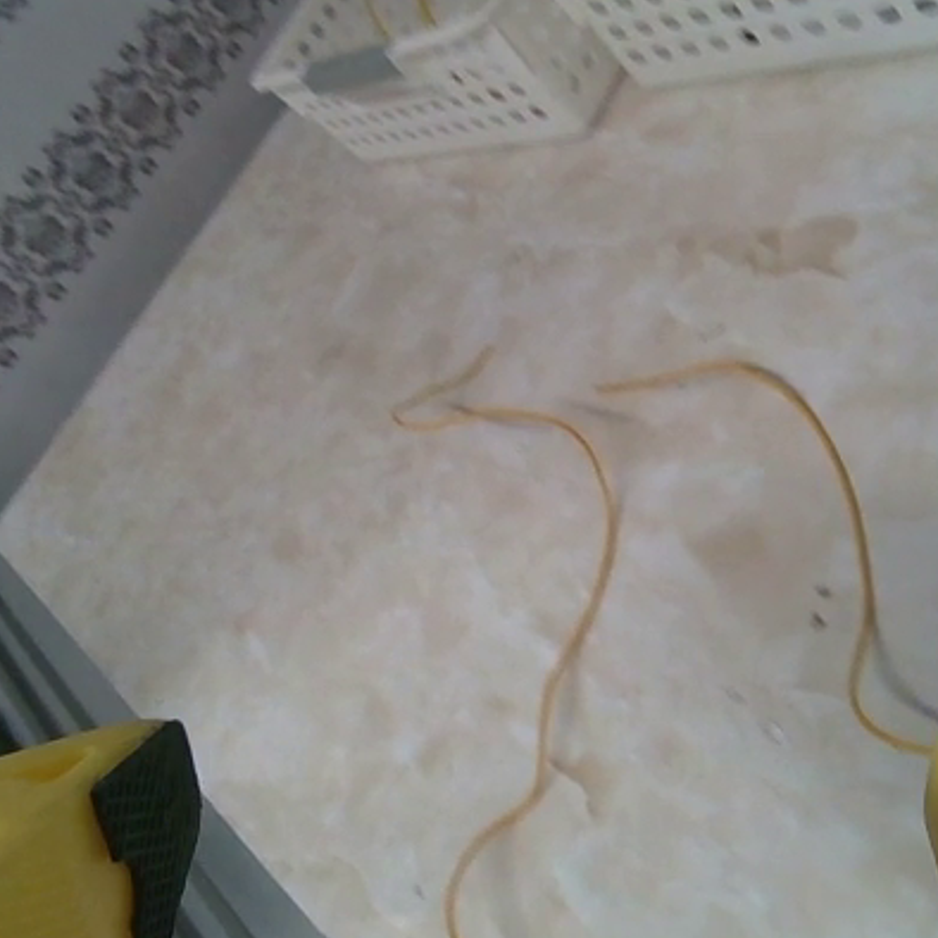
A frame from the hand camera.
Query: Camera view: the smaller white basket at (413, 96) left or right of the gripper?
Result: Left.
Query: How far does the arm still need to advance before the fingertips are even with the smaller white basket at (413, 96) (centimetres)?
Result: About 41.6 cm.
